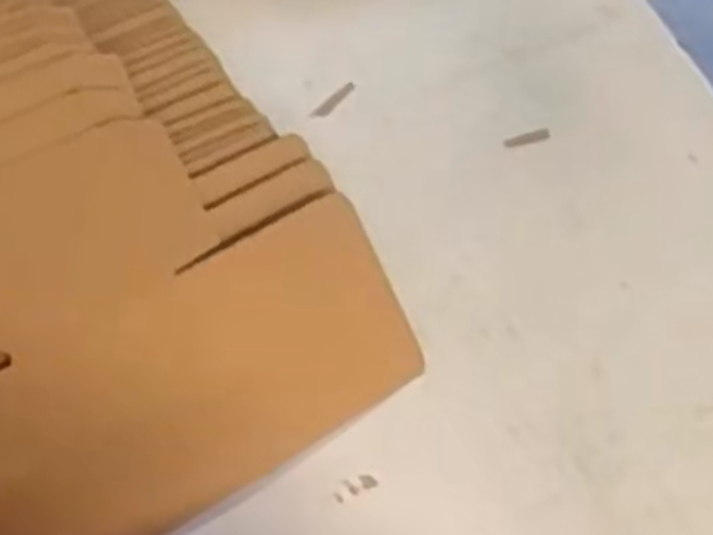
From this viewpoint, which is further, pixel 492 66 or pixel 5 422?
pixel 492 66

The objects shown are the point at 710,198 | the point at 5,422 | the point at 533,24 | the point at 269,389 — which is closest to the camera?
the point at 5,422

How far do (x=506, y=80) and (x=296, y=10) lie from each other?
0.159 metres

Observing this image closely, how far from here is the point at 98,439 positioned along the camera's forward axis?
0.545 meters

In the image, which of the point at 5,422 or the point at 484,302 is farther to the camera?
the point at 484,302

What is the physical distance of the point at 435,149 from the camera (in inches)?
26.77

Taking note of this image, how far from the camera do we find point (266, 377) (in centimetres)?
57.9

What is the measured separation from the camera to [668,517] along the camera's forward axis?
1.876ft

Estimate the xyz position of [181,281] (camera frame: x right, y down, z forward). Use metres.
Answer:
(-0.090, 0.006, 0.554)

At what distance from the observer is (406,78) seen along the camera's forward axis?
0.707 metres

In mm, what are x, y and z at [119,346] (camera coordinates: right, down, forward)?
(-120, 39, 547)

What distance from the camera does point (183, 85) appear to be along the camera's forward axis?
0.605m

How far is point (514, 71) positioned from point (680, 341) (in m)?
0.218

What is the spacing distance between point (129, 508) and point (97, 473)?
0.96 inches

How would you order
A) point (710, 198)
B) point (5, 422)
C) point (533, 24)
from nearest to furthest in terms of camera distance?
point (5, 422)
point (710, 198)
point (533, 24)

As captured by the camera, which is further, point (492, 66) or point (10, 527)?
point (492, 66)

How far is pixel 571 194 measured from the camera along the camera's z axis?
2.183 ft

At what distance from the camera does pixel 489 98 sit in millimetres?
704

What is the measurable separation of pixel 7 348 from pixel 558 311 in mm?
306

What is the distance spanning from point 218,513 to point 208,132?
205 millimetres

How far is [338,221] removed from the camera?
23.02 inches

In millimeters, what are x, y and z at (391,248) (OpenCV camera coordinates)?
(21, -12, 639)

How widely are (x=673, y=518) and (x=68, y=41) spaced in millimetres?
408
